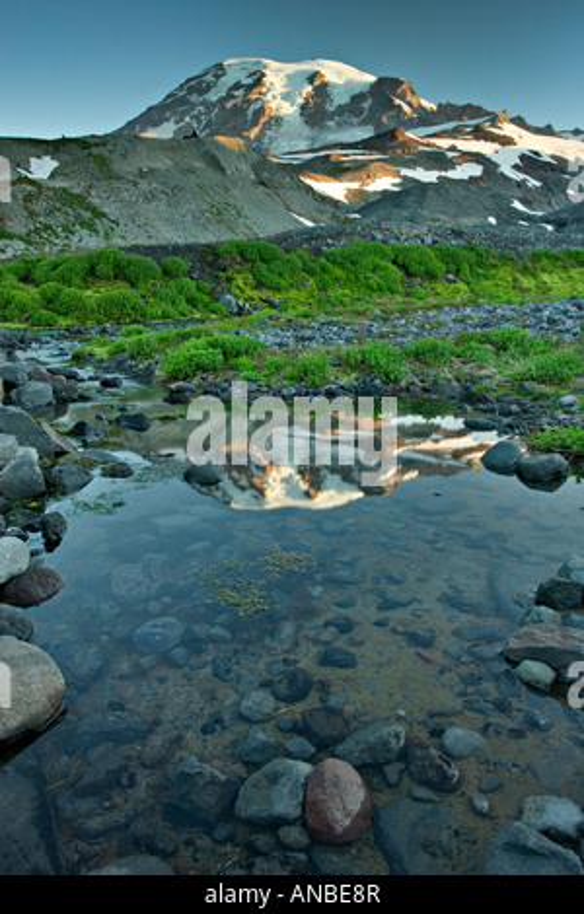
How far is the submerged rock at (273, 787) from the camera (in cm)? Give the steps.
Edge pixels: (237, 794), (304, 794)
Physical size ≈ 30.0 cm
Size in the image = 304 - 237 = 67 px
Focal length ≈ 580 px
Distance = focal length * physical size / size in the image = 580 * 30.0 / 67 = 259.7 cm
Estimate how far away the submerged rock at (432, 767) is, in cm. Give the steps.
Edge pixels: (403, 754), (460, 782)
Physical size ≈ 30.0 cm
Size in the image = sqrt((460 - 403)^2 + (782 - 754)^2) = 64 px
Distance = focal length * physical size / size in the image = 580 * 30.0 / 64 = 271.9 cm
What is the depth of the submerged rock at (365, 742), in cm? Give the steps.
Edge pixels: (335, 748), (405, 742)
Physical size ≈ 34.3 cm
Size in the image = sqrt((405 - 335)^2 + (748 - 742)^2) = 70 px
Distance = focal length * physical size / size in the image = 580 * 34.3 / 70 = 284.2 cm
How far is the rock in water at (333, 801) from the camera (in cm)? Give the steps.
Edge pixels: (336, 758), (336, 845)
Physical size ≈ 37.3 cm
Size in the image = 845 - 758 = 87 px
Distance = focal length * physical size / size in the image = 580 * 37.3 / 87 = 248.7 cm
